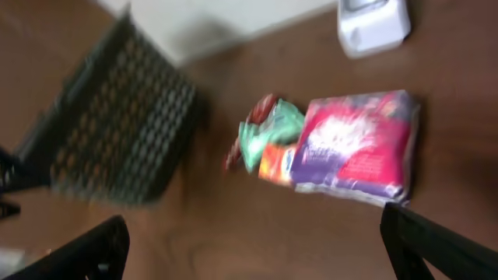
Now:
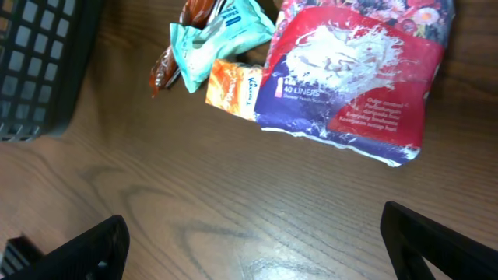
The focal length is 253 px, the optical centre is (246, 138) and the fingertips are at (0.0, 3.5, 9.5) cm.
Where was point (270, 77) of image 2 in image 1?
[300, 148]
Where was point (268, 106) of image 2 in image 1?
[299, 166]
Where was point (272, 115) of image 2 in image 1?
[302, 171]
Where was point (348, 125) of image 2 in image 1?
[350, 173]
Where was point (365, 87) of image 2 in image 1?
[358, 147]
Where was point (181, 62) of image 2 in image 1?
[245, 147]
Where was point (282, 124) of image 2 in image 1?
[308, 178]
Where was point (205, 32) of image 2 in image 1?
[261, 126]
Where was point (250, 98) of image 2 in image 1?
[288, 164]
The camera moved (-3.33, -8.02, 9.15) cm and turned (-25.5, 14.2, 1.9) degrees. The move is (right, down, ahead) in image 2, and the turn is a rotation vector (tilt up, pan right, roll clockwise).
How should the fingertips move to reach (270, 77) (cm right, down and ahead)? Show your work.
Match in image 1: (300, 148)
Lens distortion: small
Corrected for the turn = (300, 148) rotated by (25.5, -14.2, -1.9) degrees = (236, 29)
Parallax in y = 29 - 77 = -48 px
Pixels from centre = 29 - 138 = -109 px
Depth = (focal length * move down - pixels from centre * move ahead) / parallax = (253 * (-8.02) - (-109) * 9.15) / (-48) = (-2029.06 - (-997.35)) / (-48) = -1031.71 / (-48) = 21.5 cm
Right of the camera = (x - centre x) * depth / focal length = (270 - 246) * 21.5 / 253 = 2.0 cm
Down from the camera = (y - centre y) * depth / focal length = (77 - 138) * 21.5 / 253 = -5.2 cm
Offset = (right, down, depth) - fingertips = (2.0, -5.2, 21.5) - (0.0, 3.5, 9.5) = (2.0, -8.7, 12.0) cm
Between the fingers? no
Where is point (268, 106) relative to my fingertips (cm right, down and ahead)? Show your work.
Match in image 1: (299, 166)
Lens distortion: small
Corrected for the turn = (299, 166) rotated by (25.5, -14.2, -1.9) degrees = (235, 49)
Parallax in y = 49 - 106 = -57 px
Pixels from centre = 49 - 138 = -89 px
Depth = (focal length * move down - pixels from centre * move ahead) / parallax = (253 * (-8.02) - (-89) * 9.15) / (-57) = (-2029.06 - (-814.35)) / (-57) = -1214.71 / (-57) = 21.3 cm
Right of the camera = (x - centre x) * depth / focal length = (268 - 246) * 21.3 / 253 = 1.9 cm
Down from the camera = (y - centre y) * depth / focal length = (106 - 138) * 21.3 / 253 = -2.7 cm
Offset = (right, down, depth) - fingertips = (1.9, -2.7, 21.3) - (0.0, 3.5, 9.5) = (1.9, -6.2, 11.8) cm
Between the fingers? no
